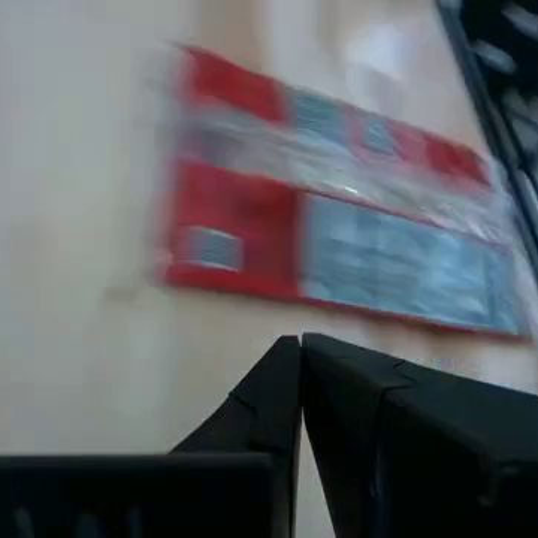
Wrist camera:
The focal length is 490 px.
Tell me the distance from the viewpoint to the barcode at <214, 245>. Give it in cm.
17.1 centimetres.
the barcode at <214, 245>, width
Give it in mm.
19 millimetres.
